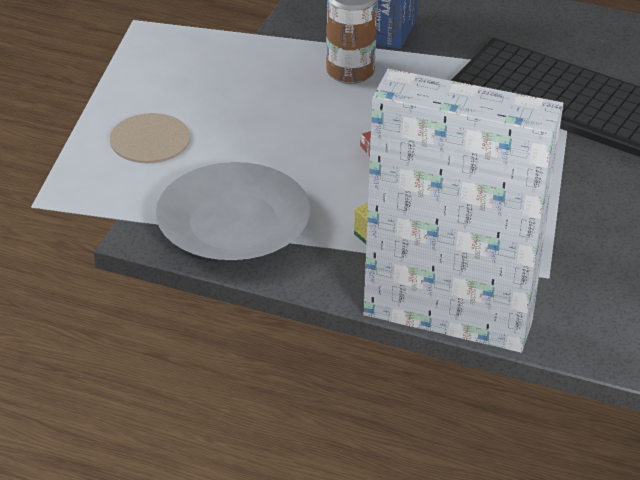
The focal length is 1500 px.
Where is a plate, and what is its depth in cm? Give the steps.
Position in the image: (233, 211)
Edge pixels: (156, 211), (309, 211)
Span in pixels = 309 − 156 = 153 px
True span ≈ 18.1 cm
Distance = focal length × true span / span in pixels = 1500 × 18.1 / 153 = 177.5 cm
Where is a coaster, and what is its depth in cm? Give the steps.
Position in the image: (149, 138)
Edge pixels: (110, 138), (189, 138)
Span in pixels = 189 − 110 = 79 px
True span ≈ 10.1 cm
Distance = focal length × true span / span in pixels = 1500 × 10.1 / 79 = 191.8 cm
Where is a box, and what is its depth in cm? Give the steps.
Position in the image: (458, 206)
Edge pixels: (368, 198), (545, 223)
Span in pixels = √((545 − 368)² + (223 − 198)²) = 179 px
True span ≈ 18.5 cm
Distance = focal length × true span / span in pixels = 1500 × 18.5 / 179 = 155.0 cm
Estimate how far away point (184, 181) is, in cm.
182.4
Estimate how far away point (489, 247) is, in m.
1.555
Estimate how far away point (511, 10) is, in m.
2.166
